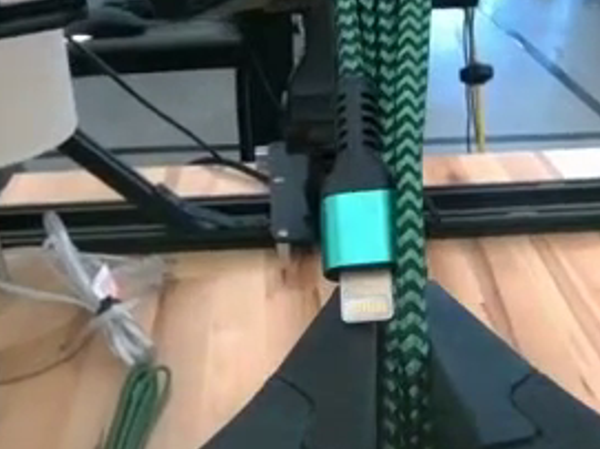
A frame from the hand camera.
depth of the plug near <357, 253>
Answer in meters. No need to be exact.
0.09 meters
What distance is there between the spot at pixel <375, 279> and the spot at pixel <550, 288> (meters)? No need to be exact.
0.57 meters
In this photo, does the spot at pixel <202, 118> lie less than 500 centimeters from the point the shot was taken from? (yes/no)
Yes
